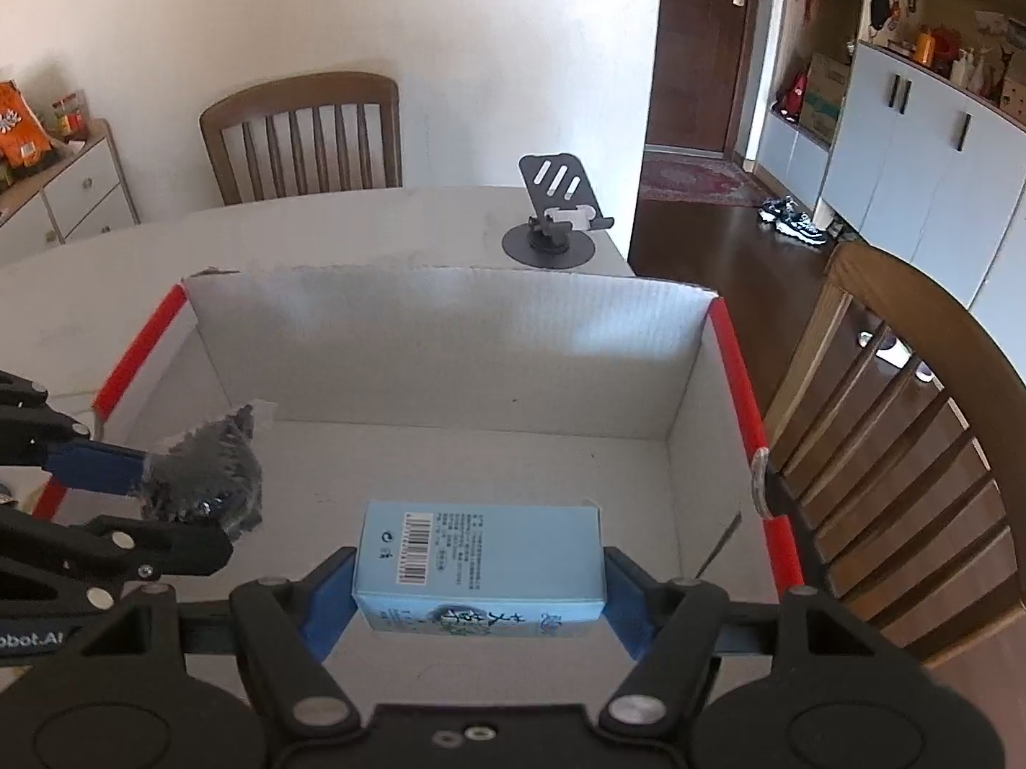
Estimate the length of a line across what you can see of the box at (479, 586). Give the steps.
Real size ≈ 3.5 cm
Edges: (478, 635), (481, 505)
Size in the image = sqrt((481 - 478)^2 + (635 - 505)^2) = 130 px
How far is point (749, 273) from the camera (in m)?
1.800
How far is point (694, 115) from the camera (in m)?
2.406
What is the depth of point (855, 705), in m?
0.049
